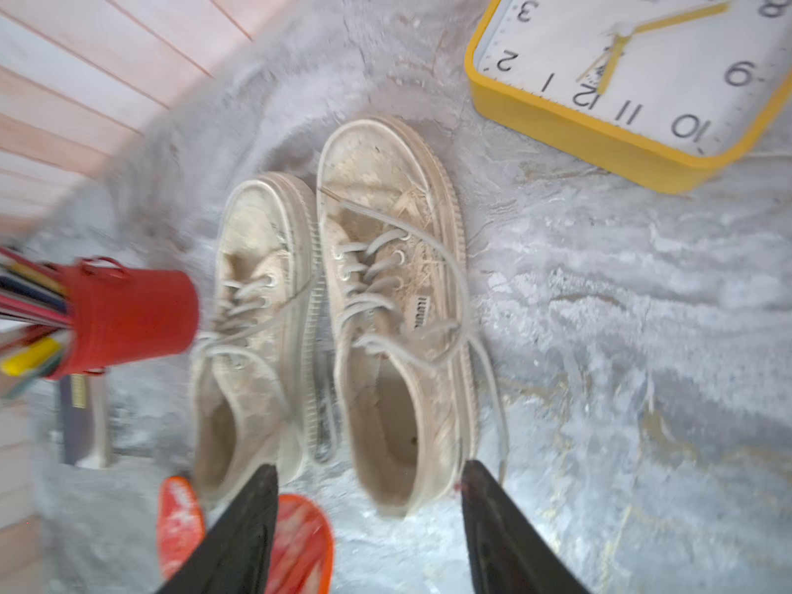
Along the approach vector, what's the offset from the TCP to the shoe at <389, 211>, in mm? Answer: 154 mm
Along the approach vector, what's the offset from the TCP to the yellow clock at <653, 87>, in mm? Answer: 129 mm
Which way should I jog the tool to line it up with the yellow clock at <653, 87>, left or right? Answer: right
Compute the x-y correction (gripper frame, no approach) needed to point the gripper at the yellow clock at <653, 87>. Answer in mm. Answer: right by 139 mm, up by 99 mm
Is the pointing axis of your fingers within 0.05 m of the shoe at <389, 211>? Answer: yes
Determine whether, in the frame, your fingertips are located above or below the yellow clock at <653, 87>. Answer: below
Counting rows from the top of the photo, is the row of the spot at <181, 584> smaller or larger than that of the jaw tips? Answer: larger
